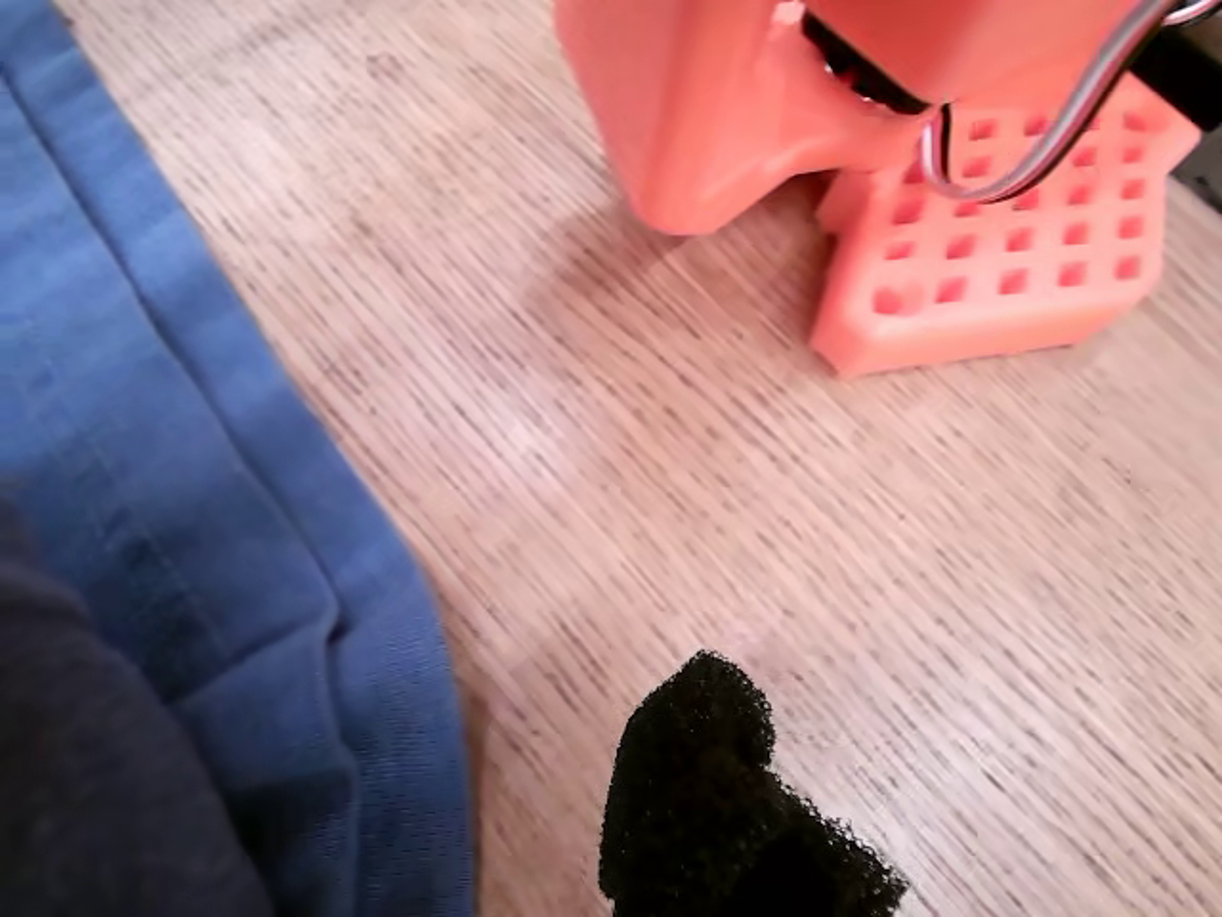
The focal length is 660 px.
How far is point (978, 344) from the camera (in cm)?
13.7
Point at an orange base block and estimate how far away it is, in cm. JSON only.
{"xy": [993, 237], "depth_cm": 13.3}
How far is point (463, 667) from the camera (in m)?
0.12
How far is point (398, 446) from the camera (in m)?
0.13
